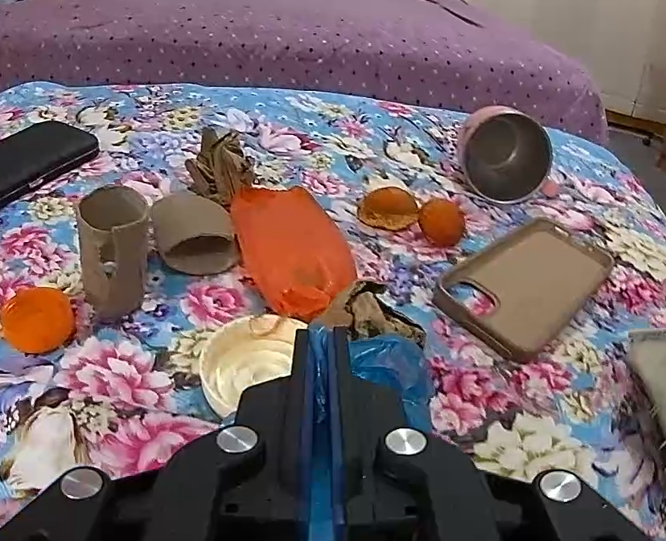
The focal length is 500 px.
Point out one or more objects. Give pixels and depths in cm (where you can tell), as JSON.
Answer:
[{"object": "white lid", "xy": [243, 362], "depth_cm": 22.1}, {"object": "tan phone case", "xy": [524, 286], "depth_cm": 30.3}, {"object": "orange plastic bag", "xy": [286, 244], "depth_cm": 29.3}, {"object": "black case", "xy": [6, 173], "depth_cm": 31.7}, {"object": "blue plastic bag", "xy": [391, 364]}, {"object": "tipped metal cup", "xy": [504, 153], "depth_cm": 41.2}]

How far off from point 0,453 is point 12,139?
298 millimetres

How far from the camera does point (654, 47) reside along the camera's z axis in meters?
2.21

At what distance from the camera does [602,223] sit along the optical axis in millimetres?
375

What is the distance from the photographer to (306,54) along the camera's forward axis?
97.3cm

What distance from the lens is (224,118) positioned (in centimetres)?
45.1

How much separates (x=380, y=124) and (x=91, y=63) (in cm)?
82.6

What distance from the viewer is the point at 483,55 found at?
1.01 m

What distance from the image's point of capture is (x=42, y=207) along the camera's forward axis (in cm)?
30.6

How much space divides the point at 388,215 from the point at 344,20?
3.053 feet

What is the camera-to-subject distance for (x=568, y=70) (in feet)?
3.41

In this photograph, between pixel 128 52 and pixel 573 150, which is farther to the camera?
pixel 128 52

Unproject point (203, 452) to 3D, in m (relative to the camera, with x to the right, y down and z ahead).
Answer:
(-0.020, 0.029, 0.074)

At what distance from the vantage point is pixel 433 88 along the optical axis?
40.13 inches

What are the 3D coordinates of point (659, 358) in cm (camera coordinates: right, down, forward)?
(17.2, 5.1, 22.0)

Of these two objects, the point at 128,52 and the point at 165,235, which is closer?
the point at 165,235

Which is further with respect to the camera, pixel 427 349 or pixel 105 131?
pixel 105 131

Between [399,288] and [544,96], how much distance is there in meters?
0.96
